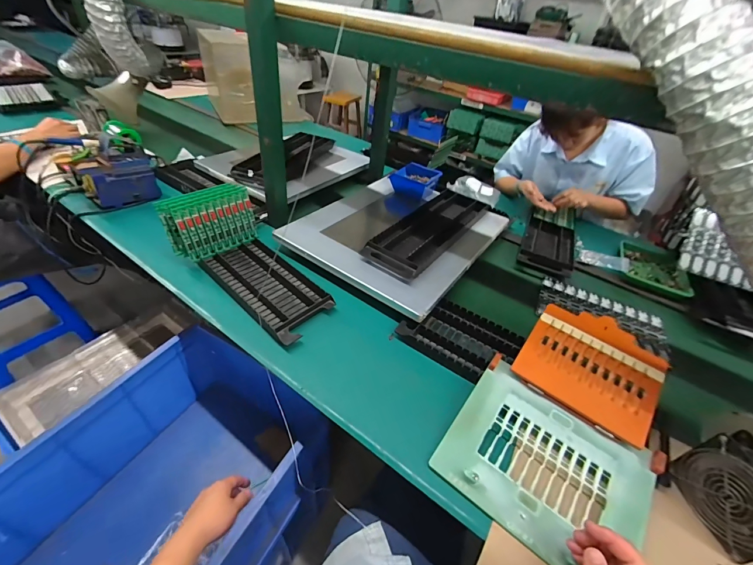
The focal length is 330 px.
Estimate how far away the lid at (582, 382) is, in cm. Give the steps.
Edge pixels: (533, 327), (657, 406)
True span ≈ 24.7 cm
Span in the image = √((657 − 533)² + (406 − 327)²) = 147 px
Distance from the camera = focal length × true span ÷ span in the image = 330 × 24.7 ÷ 147 = 55.4 cm
